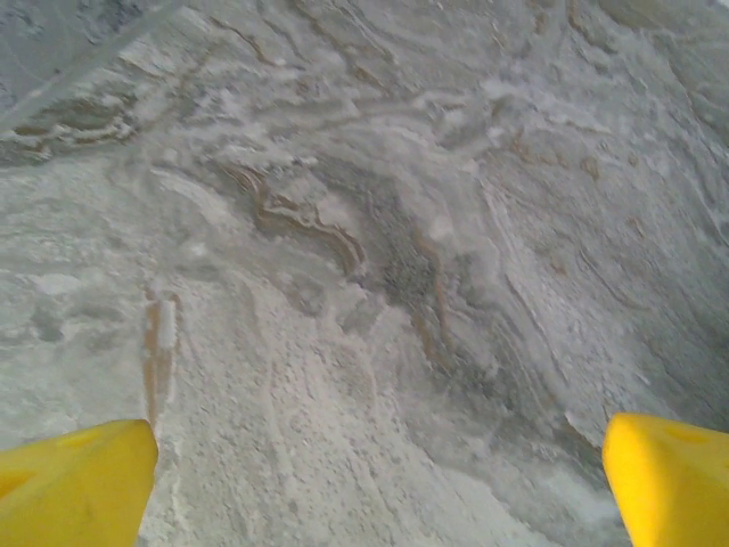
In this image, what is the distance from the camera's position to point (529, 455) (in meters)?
0.193

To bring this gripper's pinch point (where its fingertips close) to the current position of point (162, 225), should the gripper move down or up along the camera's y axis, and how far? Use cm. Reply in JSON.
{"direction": "up", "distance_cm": 5.6}

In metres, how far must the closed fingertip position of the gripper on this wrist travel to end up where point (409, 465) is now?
0.099

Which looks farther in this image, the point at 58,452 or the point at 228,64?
the point at 228,64

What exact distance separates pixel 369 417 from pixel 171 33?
21.7 cm

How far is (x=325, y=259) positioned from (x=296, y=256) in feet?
0.042

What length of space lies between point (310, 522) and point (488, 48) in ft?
0.914

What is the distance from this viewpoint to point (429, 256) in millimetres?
217

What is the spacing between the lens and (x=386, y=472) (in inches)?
7.02

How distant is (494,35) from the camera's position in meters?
0.285

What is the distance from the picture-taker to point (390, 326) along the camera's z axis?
0.657 ft

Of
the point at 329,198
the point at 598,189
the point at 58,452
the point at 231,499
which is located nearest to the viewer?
the point at 58,452

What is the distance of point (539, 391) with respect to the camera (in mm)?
205

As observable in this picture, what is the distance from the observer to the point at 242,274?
0.194 meters

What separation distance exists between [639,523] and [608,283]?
17.7 centimetres

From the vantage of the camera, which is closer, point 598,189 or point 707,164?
point 598,189

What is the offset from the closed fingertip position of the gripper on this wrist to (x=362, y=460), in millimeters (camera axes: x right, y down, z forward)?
(-4, 39, 85)

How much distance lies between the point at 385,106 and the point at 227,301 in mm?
136

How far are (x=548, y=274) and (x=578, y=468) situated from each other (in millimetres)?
92

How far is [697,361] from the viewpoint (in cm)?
23.1

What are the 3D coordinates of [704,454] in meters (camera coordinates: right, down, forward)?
(0.053, 0.028, 0.070)

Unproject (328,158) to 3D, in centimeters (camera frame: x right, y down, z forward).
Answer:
(-2.1, -5.8, 22.5)

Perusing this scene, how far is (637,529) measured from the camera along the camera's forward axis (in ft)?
0.270

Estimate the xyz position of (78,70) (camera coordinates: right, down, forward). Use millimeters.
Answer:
(-141, -99, 214)

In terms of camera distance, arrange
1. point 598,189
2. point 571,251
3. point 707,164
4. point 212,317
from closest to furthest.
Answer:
point 212,317 → point 571,251 → point 598,189 → point 707,164

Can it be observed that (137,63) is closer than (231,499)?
No

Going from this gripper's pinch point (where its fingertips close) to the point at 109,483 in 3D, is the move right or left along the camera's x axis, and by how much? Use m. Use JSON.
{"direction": "left", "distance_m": 0.048}
